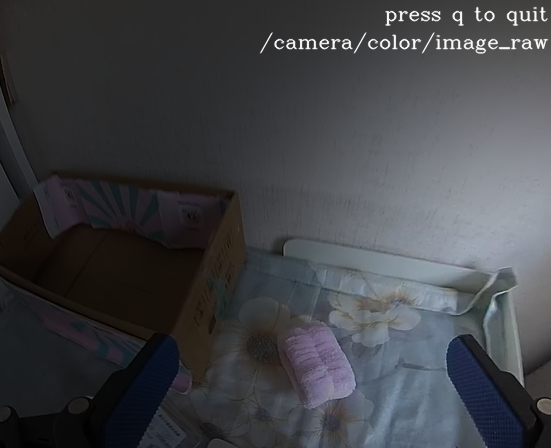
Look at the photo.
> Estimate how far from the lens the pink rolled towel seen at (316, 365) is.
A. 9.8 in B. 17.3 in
A
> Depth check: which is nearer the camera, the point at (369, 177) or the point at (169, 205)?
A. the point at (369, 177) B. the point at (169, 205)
A
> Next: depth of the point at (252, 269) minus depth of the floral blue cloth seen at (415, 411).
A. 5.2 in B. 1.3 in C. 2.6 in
A
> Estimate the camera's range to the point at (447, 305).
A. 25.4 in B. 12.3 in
B
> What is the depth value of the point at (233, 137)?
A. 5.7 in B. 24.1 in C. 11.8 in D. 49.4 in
C
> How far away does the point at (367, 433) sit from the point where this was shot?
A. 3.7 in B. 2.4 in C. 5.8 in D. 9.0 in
D
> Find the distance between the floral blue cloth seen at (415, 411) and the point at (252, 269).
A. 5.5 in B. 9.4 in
B
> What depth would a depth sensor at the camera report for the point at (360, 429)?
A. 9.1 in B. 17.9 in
A
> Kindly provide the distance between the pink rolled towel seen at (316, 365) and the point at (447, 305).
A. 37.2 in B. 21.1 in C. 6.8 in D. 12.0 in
C
